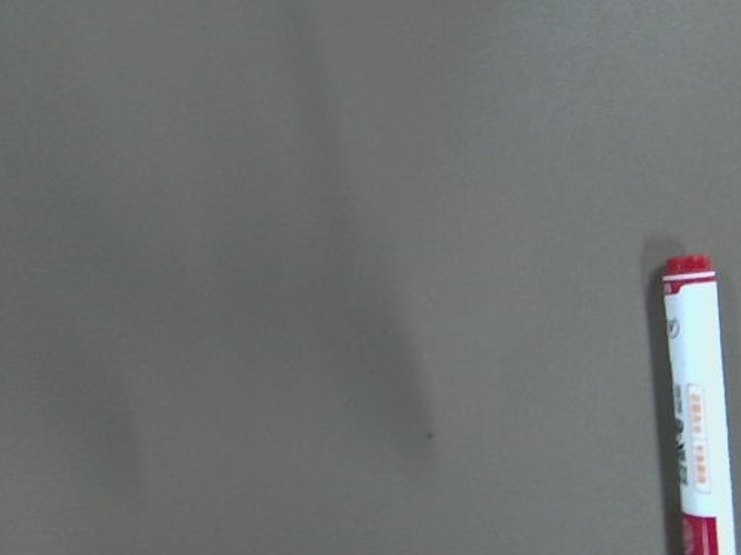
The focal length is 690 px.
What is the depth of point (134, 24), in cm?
20.7
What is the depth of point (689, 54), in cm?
22.3
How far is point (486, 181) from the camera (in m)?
0.219
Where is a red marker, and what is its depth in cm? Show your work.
Position in the image: (691, 306)
Edge pixels: (678, 465), (727, 462)
Size in the image = √((727 - 678)² + (465 - 462)²) = 49 px
True size ≈ 1.4 cm
Depth = focal length · true size / size in the image = 690 · 1.4 / 49 = 19.7 cm
